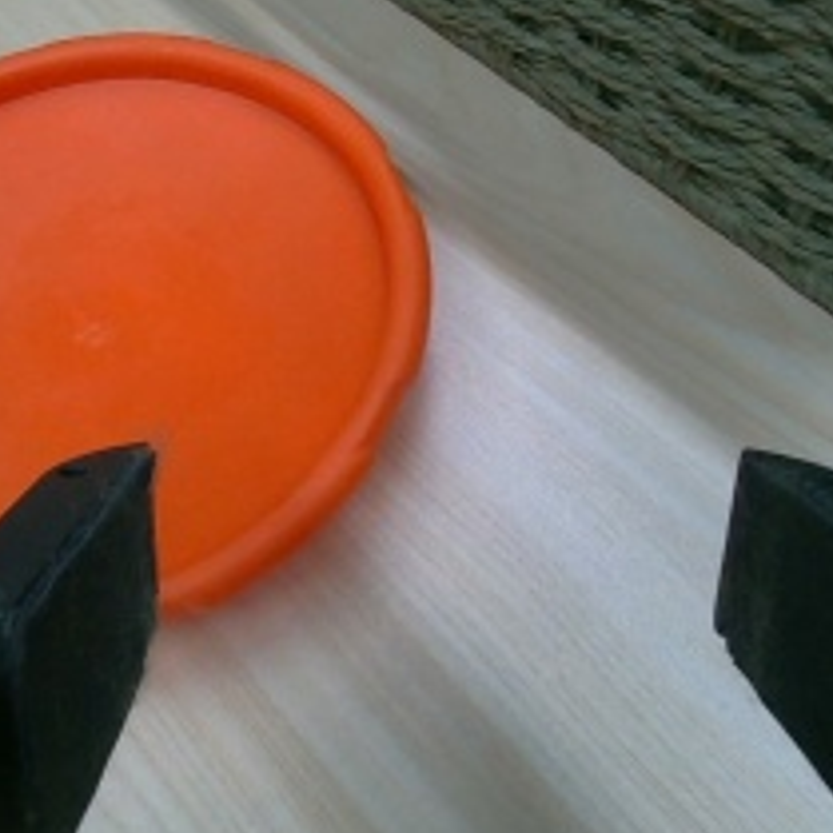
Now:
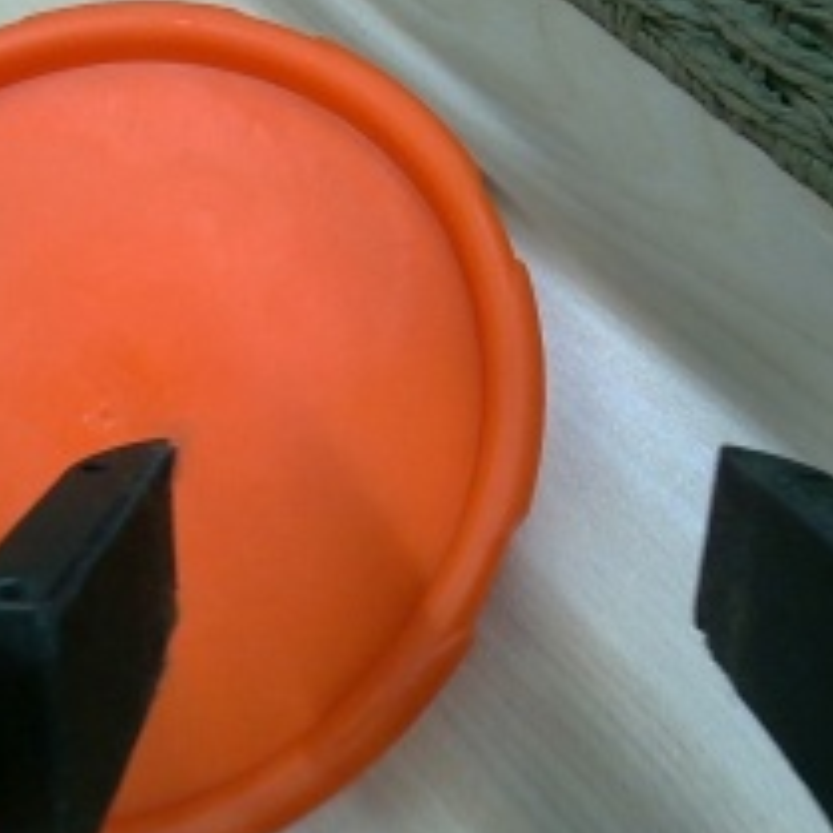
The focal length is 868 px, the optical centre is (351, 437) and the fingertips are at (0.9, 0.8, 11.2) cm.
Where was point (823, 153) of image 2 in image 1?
[644, 146]
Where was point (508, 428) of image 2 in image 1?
[403, 317]
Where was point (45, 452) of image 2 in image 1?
[44, 362]
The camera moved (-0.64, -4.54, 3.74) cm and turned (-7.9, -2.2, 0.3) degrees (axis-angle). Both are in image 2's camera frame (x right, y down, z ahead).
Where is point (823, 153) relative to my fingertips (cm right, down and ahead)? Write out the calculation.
In image 1: (644, 146)
Lens distortion: small
Without the rotation = (644, 146) rotated by (7.9, 2.2, -0.3) degrees = (698, -2)
Disparity in y = -2 - 153 = -155 px
Pixels from centre = -2 - 437 = -439 px
Depth = (focal length · move down - pixels from centre · move ahead) / disparity = (868 · (-4.54) - (-439) · 3.74) / (-155) = (-3940.72 - (-1641.86)) / (-155) = -2298.86 / (-155) = 14.8 cm
Right of the camera = (x - centre x) · depth / focal length = (823 - 351) · 14.8 / 868 = 8.0 cm
Down from the camera = (y - centre y) · depth / focal length = (153 - 437) · 14.8 / 868 = -4.8 cm
From the fingertips = (right, down, depth) - fingertips = (8.0, -4.8, 14.8) - (0.9, 0.8, 11.2) = (7.1, -5.6, 3.6) cm
Would the fingertips close on that exact spot? no
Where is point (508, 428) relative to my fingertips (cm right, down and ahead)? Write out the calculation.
In image 1: (403, 317)
Lens distortion: small
Without the rotation = (403, 317) rotated by (7.9, 2.2, -0.3) degrees = (438, 191)
Disparity in y = 191 - 428 = -237 px
Pixels from centre = 191 - 437 = -246 px
Depth = (focal length · move down - pixels from centre · move ahead) / disparity = (868 · (-4.54) - (-246) · 3.74) / (-237) = (-3940.72 - (-920.04)) / (-237) = -3020.68 / (-237) = 12.7 cm
Right of the camera = (x - centre x) · depth / focal length = (508 - 351) · 12.7 / 868 = 2.3 cm
Down from the camera = (y - centre y) · depth / focal length = (428 - 437) · 12.7 / 868 = -0.1 cm
From the fingertips = (right, down, depth) - fingertips = (2.3, -0.1, 12.7) - (0.9, 0.8, 11.2) = (1.4, -0.9, 1.5) cm
Would the fingertips close on that exact spot? no
